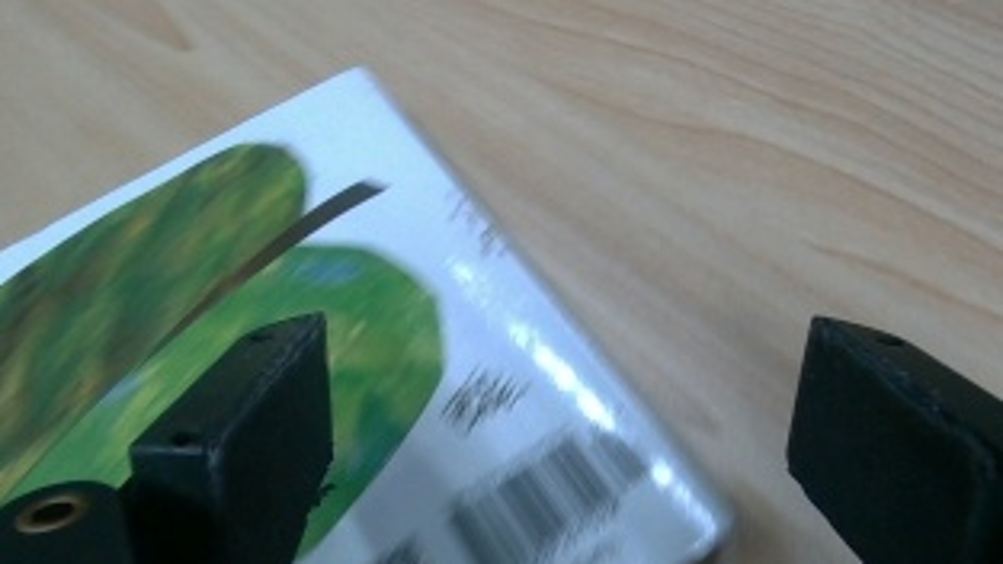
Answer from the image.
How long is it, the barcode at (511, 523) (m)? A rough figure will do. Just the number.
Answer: 0.03
